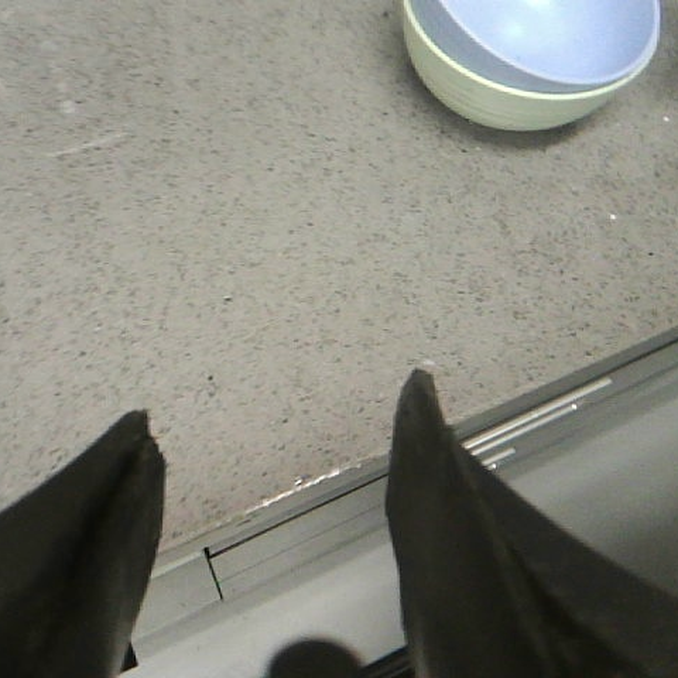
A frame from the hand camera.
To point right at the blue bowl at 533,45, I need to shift 6 inches to the right and 3 inches up.
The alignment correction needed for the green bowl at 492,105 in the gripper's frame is 4 inches to the right and 2 inches up.
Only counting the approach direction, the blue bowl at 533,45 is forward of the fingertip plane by 14 inches.
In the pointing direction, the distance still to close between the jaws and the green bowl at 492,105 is 10 inches.
